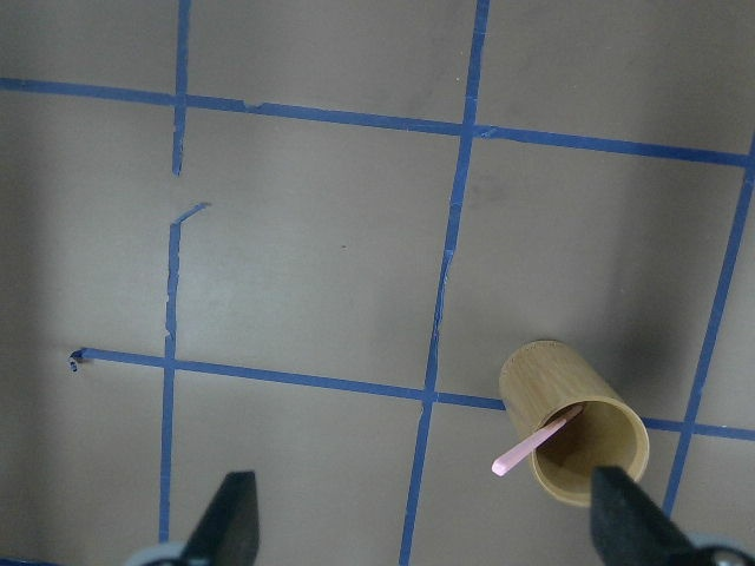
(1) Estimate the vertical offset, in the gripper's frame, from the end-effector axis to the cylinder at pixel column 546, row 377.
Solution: 4.1 centimetres down.
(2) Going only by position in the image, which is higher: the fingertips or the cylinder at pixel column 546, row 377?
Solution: The cylinder at pixel column 546, row 377.
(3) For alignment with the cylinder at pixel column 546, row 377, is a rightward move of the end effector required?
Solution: Yep.
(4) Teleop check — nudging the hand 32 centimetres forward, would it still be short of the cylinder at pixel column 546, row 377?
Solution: Nope.
